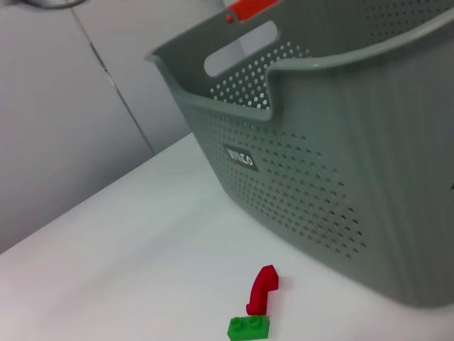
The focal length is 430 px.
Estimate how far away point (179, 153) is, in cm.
74.0
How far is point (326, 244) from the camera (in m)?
0.341
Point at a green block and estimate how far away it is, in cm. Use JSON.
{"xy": [251, 327], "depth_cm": 34.5}
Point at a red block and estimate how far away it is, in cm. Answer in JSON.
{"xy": [267, 280], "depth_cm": 37.5}
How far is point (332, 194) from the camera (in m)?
0.288
